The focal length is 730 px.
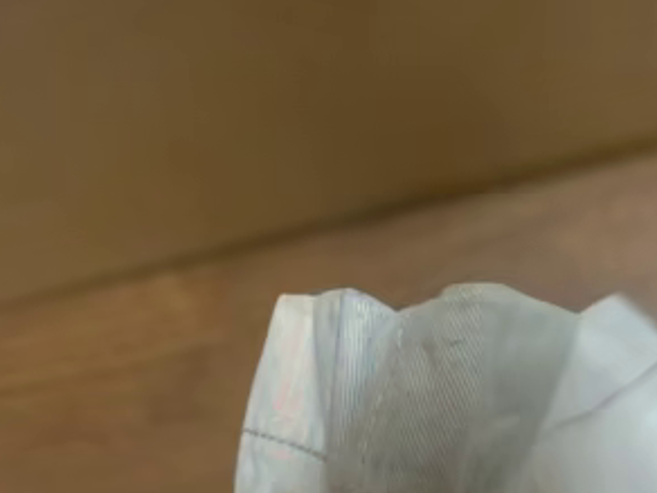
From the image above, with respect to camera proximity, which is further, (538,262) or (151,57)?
(538,262)

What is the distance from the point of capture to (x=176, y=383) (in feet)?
1.16

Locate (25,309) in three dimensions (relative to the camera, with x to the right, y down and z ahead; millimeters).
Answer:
(-162, 35, 403)

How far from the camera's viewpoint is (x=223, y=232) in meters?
0.36

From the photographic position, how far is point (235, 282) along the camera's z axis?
1.206 ft

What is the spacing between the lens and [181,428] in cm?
34.4

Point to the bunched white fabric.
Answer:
[433, 424]

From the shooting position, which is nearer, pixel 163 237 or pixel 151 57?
pixel 151 57

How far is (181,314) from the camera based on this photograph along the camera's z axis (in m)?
0.37

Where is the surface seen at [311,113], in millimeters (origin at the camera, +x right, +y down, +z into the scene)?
(-6, -50, 284)

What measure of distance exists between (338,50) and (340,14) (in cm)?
1.6

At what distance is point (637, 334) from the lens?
0.29 m

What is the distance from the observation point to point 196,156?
30.1 centimetres

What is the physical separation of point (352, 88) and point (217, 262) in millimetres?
139

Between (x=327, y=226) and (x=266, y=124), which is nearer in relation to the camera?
(x=266, y=124)

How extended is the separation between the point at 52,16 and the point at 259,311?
6.64 inches

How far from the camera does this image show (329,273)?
35.3cm

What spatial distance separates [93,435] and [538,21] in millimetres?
273
